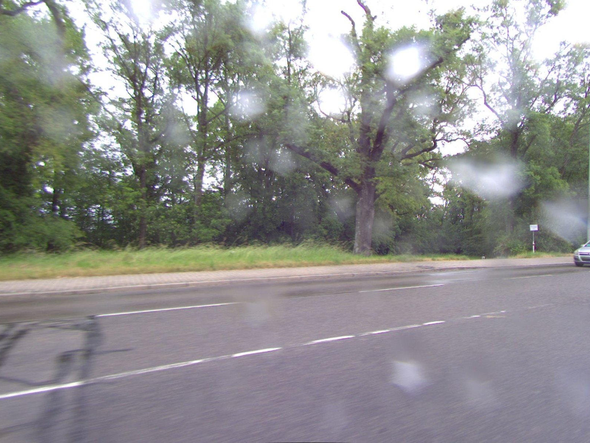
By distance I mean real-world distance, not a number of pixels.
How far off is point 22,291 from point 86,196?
24.6 m

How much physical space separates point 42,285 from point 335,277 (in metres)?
8.04

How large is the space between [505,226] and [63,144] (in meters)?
29.1

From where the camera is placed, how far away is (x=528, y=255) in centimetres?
2222

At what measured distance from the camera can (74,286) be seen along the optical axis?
9366 mm

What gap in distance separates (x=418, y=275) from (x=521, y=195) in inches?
833

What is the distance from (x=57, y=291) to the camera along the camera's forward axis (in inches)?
348

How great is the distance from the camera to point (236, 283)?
10.4m

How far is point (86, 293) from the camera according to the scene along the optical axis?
8899 mm

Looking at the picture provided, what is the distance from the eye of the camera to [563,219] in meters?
26.5

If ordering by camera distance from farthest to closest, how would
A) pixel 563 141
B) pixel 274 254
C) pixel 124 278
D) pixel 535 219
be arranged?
pixel 563 141 > pixel 535 219 > pixel 274 254 > pixel 124 278

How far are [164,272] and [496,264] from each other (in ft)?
46.8

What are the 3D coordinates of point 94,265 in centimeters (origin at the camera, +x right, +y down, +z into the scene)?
(-628, 132, 1168)

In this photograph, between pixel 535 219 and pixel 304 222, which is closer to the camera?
pixel 535 219

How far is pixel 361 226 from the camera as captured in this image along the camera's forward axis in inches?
800

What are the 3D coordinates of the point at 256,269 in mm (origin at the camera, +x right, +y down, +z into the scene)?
(-1327, 1627, 12808)

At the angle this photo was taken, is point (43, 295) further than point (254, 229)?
No

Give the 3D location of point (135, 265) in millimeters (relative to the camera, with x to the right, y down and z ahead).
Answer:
(-5129, 1374, 11951)

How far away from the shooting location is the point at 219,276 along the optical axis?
1103cm

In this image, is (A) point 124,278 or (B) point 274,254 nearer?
(A) point 124,278

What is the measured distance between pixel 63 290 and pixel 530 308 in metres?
10.2

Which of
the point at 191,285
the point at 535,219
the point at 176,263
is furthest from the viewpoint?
the point at 535,219

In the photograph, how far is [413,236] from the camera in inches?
2971
